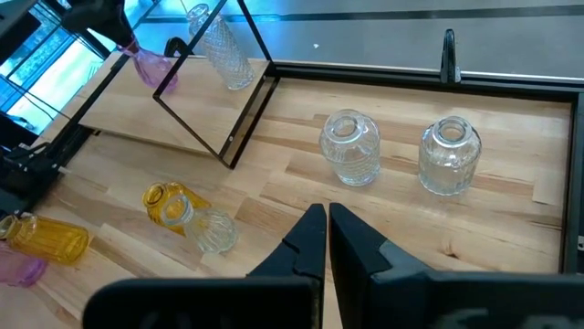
Depth of pixel (123, 272) from the viewer, in metres? A rough figure will do.

0.45 m

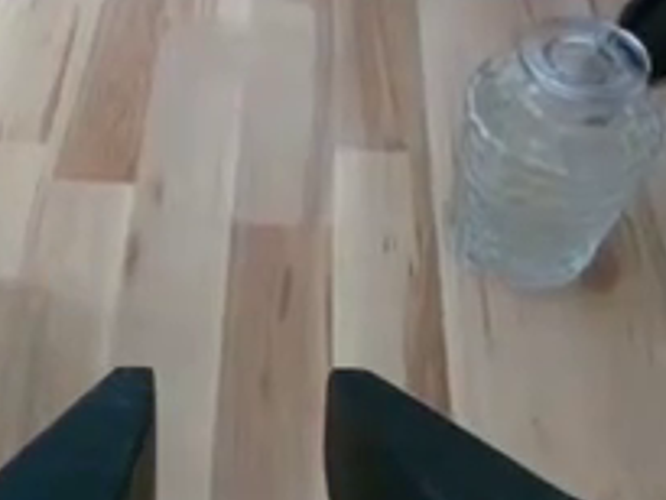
Depth of pixel (134, 472) from the viewer, in metres? A rough figure will do.

0.08 m

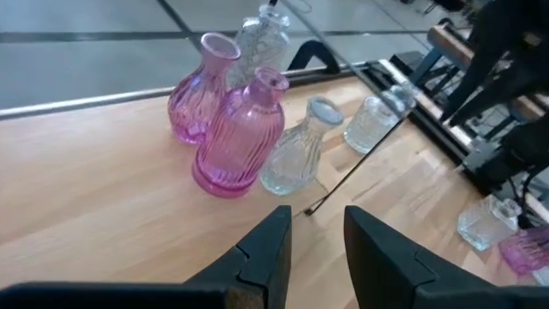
Depth of pixel (443, 46) from the viewer, in metres? A rough figure will do.

1.51 m

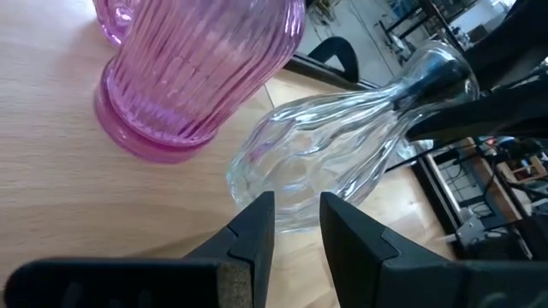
Depth of pixel (464, 130) from the viewer, in metres? A rough figure will do.

0.11 m

